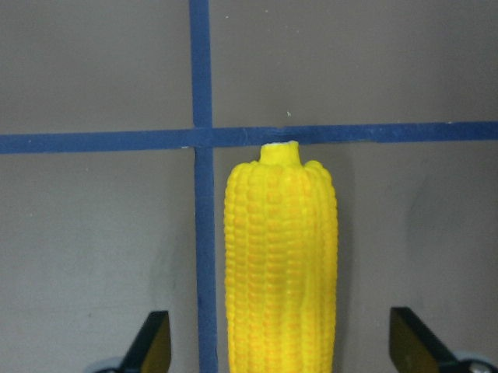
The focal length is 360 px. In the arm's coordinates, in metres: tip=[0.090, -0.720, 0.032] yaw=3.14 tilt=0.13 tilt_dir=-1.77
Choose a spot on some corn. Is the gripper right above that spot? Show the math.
Corn: at (281, 205)
Spot straight below the gripper: (277, 317)
Offset right in the picture ≈ 0.001 m
Offset up in the picture ≈ 0.050 m
Picture right, in the arm's axes = (cos(yaw), sin(yaw)) = (cos(3.14), sin(3.14)) = (-1.000, 0.002)
Picture up, in the arm's axes = (-sin(yaw), cos(yaw)) = (-0.002, -1.000)
Move = offset right · picture right + offset up · picture up = 0.001 · (-1.000, 0.002) + 0.050 · (-0.002, -1.000) = (-0.001, -0.050) m
Target = tip + move = (0.090, -0.720) + (-0.001, -0.050) = (0.089, -0.770) m
Length of the move = √((-0.001)² + (-0.050)²) = 0.050 m
Lined up (within 0.02 m)? 0.050 ≥ 0.02, so no
